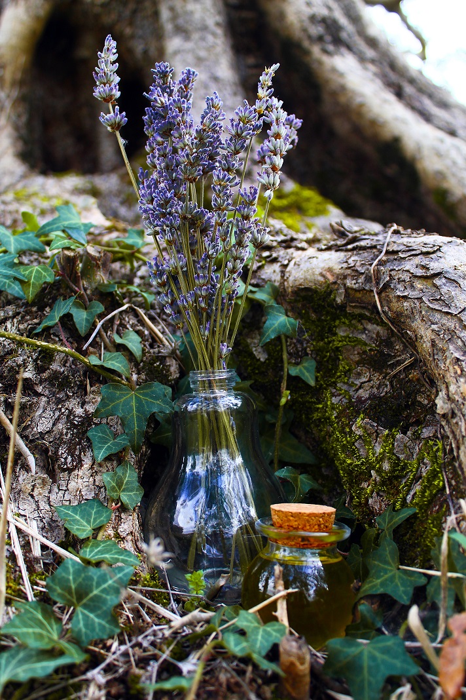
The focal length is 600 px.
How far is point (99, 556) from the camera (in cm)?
27.8
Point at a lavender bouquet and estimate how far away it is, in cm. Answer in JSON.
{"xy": [207, 271], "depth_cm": 33.2}
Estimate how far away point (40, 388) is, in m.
0.35
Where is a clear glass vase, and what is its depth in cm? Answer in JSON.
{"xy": [213, 487], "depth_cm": 31.7}
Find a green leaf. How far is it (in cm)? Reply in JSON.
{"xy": [89, 597], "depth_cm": 25.4}
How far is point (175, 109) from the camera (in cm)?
31.9
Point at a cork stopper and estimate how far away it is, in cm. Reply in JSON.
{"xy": [302, 522], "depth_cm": 27.9}
